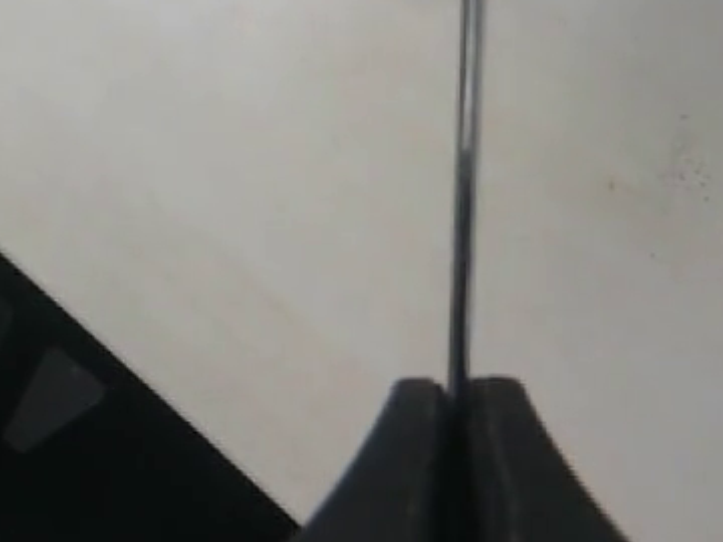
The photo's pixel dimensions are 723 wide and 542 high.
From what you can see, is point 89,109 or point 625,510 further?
point 89,109

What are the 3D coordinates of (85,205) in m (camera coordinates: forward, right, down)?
(0.276, -0.074, -0.018)

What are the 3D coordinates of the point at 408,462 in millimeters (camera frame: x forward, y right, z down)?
(95, 5, 18)

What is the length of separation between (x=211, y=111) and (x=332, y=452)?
0.297 ft

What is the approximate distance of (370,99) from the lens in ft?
0.767

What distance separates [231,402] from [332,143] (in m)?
0.071

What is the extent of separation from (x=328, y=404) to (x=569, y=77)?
9.7cm

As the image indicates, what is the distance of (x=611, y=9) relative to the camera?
20.5 centimetres

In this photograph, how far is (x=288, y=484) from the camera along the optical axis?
9.89 inches

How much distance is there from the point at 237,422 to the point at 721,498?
0.118 metres

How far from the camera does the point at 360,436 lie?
241 millimetres

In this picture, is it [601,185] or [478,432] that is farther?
[601,185]

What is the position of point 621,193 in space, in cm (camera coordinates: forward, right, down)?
(20.7, 5.6, -1.6)

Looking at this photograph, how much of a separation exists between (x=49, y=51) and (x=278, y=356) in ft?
0.354

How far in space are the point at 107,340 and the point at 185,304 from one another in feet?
0.089

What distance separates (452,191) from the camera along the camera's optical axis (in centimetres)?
22.6

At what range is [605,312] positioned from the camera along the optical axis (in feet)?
0.692

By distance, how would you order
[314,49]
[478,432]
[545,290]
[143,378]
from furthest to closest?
[143,378], [314,49], [545,290], [478,432]

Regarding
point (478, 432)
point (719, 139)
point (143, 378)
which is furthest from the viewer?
point (143, 378)

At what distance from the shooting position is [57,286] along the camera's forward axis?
282 millimetres

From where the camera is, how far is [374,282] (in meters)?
0.237

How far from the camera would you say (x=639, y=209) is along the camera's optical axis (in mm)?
206
